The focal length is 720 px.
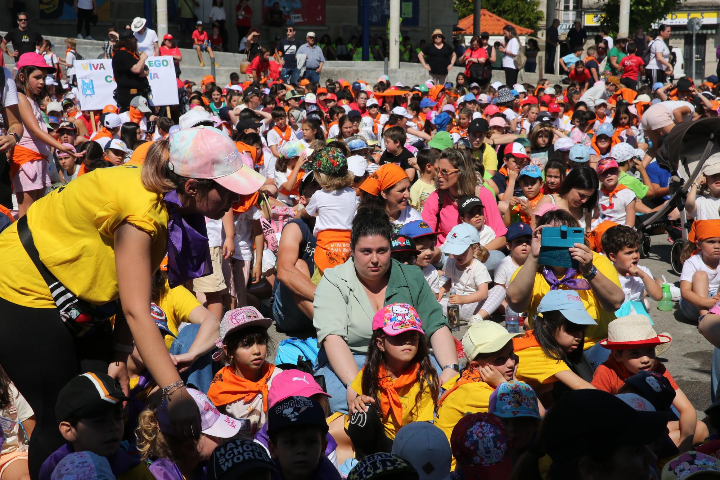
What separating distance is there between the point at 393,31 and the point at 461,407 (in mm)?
20620

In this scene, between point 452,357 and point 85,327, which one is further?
point 452,357

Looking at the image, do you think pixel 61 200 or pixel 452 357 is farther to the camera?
pixel 452 357

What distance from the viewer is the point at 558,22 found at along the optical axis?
87.8 feet

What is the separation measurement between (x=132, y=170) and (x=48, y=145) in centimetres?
465

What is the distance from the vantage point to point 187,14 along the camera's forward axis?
26.5 m

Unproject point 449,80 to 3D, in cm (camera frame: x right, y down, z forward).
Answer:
(297, -526, 2394)

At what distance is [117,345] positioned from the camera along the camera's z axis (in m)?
2.96

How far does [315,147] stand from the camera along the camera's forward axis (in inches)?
257

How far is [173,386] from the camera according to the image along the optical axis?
250cm

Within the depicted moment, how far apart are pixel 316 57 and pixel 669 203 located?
15162 millimetres

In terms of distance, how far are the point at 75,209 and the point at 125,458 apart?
965mm

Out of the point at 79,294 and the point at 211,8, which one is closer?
the point at 79,294

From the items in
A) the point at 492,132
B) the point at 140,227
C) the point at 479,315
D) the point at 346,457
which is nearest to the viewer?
the point at 140,227

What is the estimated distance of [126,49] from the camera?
11500 millimetres

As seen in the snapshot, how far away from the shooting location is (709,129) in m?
7.64

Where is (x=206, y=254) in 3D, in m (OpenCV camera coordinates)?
(-0.62, 0.06, 2.92)

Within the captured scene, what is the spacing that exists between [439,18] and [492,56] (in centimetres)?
764

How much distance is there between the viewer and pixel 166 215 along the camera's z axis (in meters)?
2.57

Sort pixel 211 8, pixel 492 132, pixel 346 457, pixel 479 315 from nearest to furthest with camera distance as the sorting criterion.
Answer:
pixel 346 457, pixel 479 315, pixel 492 132, pixel 211 8

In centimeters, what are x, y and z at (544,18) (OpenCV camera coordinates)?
(1630, -1963, 6406)

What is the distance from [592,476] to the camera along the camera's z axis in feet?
6.31

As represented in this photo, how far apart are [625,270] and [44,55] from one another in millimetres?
14508
